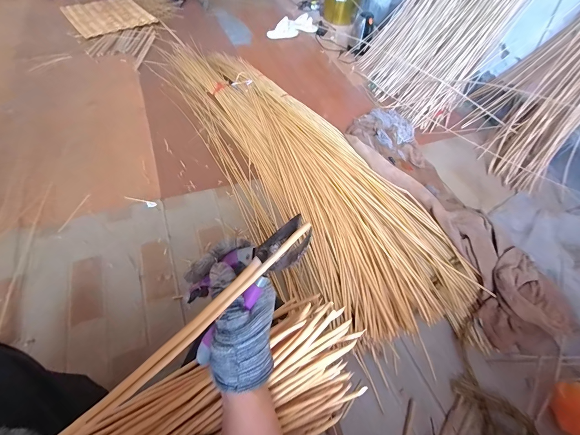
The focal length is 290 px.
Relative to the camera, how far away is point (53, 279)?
83.6 cm

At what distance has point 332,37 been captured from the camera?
187.5 centimetres

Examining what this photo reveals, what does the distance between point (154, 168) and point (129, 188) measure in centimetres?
12.5

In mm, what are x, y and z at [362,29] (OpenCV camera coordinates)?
(422, -1096, 1665)

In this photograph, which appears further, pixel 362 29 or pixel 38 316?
pixel 362 29

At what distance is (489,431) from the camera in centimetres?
71.8

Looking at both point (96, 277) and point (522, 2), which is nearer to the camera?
point (96, 277)

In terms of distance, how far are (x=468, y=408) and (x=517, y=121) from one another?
1.123 m

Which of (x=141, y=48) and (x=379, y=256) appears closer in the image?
(x=379, y=256)

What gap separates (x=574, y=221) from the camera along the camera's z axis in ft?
3.599

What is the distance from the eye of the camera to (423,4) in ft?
4.586

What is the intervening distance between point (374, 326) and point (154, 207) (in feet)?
2.705

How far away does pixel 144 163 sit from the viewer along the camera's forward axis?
1126 millimetres

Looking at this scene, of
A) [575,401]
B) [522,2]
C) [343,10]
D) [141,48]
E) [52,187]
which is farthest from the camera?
[343,10]

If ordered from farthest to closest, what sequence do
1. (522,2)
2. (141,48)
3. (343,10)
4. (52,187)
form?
(343,10), (141,48), (522,2), (52,187)

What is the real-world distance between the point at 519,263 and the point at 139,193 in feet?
4.024

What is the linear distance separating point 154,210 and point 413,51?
1413 millimetres

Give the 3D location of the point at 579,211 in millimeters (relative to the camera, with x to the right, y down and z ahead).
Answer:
(1173, -25, 1158)

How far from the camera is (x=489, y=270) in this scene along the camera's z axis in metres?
0.806

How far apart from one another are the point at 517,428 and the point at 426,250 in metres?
0.477

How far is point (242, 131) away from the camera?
4.017ft

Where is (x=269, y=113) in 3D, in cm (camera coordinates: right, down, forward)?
(-8.6, -42.7, 117.0)

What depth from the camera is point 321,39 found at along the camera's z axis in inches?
73.10
